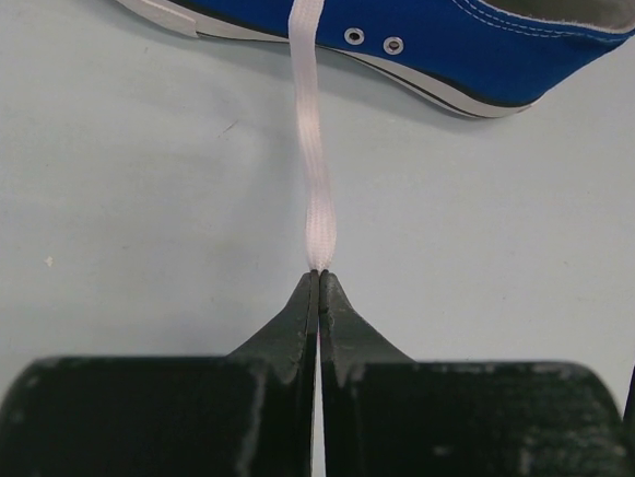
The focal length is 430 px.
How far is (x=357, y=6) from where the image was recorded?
170 millimetres

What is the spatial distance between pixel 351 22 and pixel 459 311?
0.157 m

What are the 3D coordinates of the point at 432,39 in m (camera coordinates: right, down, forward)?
(0.047, -0.082, 0.174)

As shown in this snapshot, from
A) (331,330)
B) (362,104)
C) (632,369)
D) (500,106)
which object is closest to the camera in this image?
(331,330)

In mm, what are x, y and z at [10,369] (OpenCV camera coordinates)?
(-153, 65, 214)

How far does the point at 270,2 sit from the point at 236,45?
4.4cm

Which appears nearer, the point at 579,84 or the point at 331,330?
the point at 331,330

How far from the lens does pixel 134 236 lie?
21.5 centimetres

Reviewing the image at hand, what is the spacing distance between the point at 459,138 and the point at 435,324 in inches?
4.01

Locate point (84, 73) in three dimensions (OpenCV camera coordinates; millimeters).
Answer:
(-114, -80, 208)

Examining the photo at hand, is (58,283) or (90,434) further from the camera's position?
(58,283)

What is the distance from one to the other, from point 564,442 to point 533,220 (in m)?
0.231

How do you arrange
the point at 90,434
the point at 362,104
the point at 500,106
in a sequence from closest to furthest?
the point at 90,434 → the point at 500,106 → the point at 362,104

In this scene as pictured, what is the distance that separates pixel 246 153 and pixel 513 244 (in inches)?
6.04

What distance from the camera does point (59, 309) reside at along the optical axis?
0.703 ft

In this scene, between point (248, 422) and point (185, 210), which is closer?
point (248, 422)

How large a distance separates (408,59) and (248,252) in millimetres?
120

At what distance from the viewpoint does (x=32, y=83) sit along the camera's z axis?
0.206 m

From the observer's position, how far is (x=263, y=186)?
0.220 meters

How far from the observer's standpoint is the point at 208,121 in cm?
21.5

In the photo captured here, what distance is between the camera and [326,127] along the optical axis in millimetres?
220

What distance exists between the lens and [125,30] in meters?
0.208

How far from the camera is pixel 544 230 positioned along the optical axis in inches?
9.31
